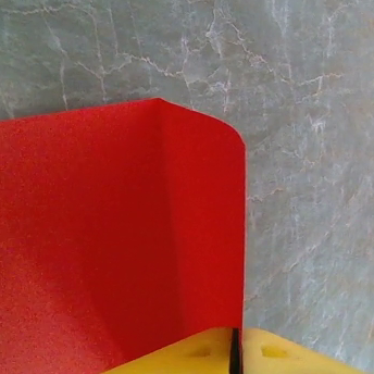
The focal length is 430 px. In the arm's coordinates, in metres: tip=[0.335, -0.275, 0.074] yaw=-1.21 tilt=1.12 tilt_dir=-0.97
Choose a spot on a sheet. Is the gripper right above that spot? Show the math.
Sheet: pixel (58, 281)
Spot straight below the gripper: (63, 300)
Gap right in the picture: about -0.001 m
Gap up in the picture: about 0.006 m
Picture right, in the arm's axes = (cos(yaw), sin(yaw)) = (cos(-1.21), sin(-1.21)) = (0.353, -0.936)
Picture up, in the arm's axes = (-sin(yaw), cos(yaw)) = (0.936, 0.353)
Move = gap right * picture right + gap up * picture up = -0.001 * (0.353, -0.936) + 0.006 * (0.936, 0.353) = (0.005, 0.003) m
New position = tip + move = (0.335, -0.275) + (0.005, 0.003) = (0.340, -0.272) m
Distance to move = sqrt(0.005^2 + 0.003^2) = 0.006 m
Lined up (within 0.02 m)? 0.006 < 0.02, so yes
